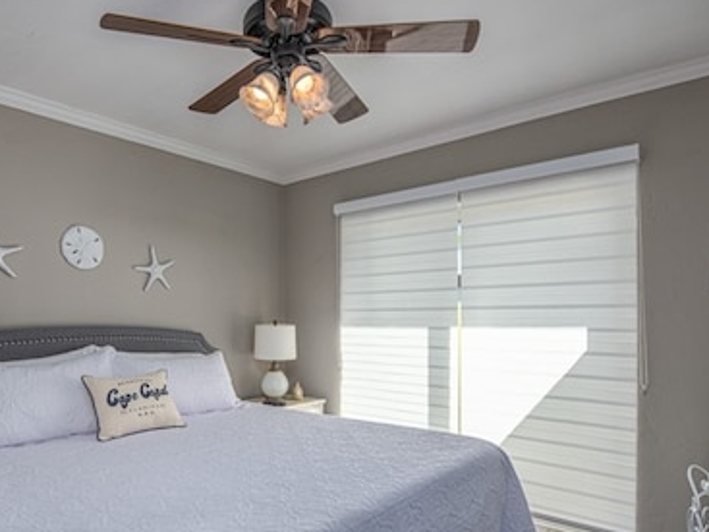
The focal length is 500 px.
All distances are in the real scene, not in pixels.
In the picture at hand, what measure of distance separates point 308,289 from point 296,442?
2.20 metres

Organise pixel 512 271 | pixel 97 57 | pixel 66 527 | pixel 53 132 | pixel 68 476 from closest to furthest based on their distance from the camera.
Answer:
pixel 66 527, pixel 68 476, pixel 97 57, pixel 53 132, pixel 512 271

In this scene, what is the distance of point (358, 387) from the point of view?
3.95 metres

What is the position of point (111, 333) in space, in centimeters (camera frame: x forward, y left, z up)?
(294, 154, -43)

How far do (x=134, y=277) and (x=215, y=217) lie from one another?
2.86 feet

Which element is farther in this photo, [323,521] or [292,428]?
[292,428]

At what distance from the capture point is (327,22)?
194 centimetres

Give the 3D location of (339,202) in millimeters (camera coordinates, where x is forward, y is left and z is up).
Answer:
(4183, 160, 489)

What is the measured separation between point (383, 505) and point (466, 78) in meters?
2.26

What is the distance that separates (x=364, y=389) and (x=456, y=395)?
749 mm

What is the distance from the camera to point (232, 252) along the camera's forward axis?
397 cm

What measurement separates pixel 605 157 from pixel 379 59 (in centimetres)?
137

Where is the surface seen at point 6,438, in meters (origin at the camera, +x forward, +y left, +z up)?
(1.89, 1.50, -0.74)

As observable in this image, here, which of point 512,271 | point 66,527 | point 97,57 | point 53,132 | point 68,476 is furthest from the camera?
point 512,271

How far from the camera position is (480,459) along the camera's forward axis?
6.87ft

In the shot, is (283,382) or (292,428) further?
(283,382)

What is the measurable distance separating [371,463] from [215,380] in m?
1.39

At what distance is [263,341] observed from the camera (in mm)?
3779

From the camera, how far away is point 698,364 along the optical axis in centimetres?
281

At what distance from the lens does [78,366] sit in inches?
91.6

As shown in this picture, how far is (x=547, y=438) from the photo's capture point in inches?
125

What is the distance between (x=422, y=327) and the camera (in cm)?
370
